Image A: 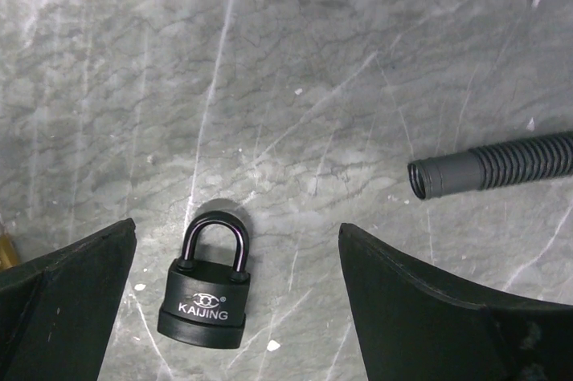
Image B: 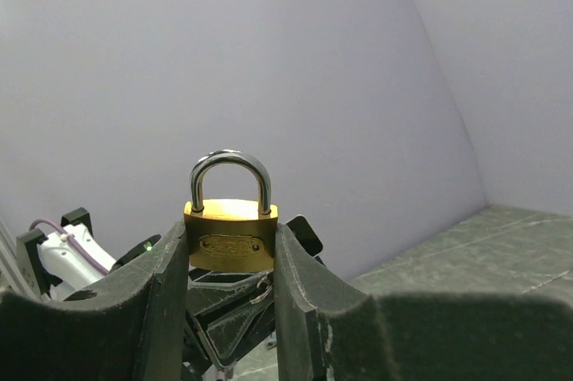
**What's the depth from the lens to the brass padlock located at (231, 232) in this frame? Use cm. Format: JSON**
{"estimate_cm": 13.4}

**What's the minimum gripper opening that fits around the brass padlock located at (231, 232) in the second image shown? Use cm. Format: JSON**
{"estimate_cm": 3.7}

